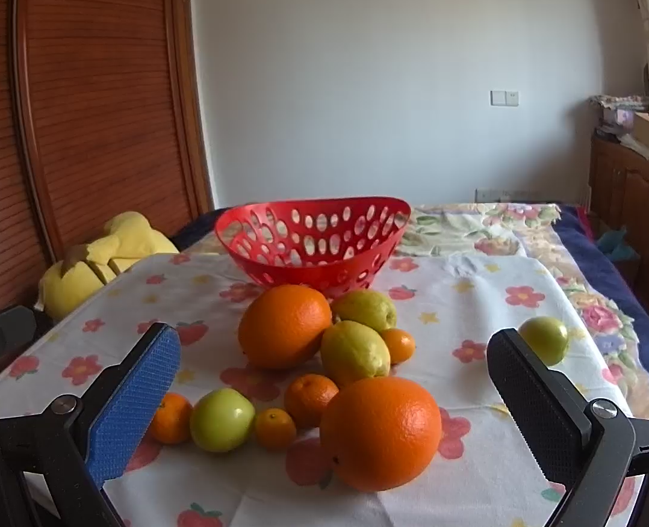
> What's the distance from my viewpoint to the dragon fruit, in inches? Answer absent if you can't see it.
absent
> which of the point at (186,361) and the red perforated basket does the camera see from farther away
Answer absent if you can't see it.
red perforated basket
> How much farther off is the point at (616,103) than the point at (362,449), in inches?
45.8
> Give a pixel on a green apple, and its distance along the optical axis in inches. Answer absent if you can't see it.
(222,420), 9.9 inches
